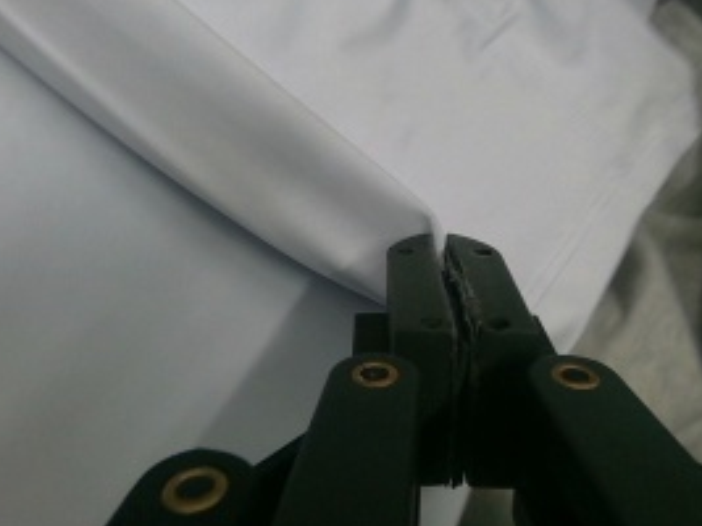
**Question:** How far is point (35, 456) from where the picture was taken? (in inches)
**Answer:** The depth is 3.7 in.

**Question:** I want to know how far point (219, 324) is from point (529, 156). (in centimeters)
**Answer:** 9.8 cm

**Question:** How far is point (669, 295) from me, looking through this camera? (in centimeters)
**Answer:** Its depth is about 24.1 cm.

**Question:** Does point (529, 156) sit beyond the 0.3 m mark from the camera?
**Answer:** No

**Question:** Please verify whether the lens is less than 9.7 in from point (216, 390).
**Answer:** Yes

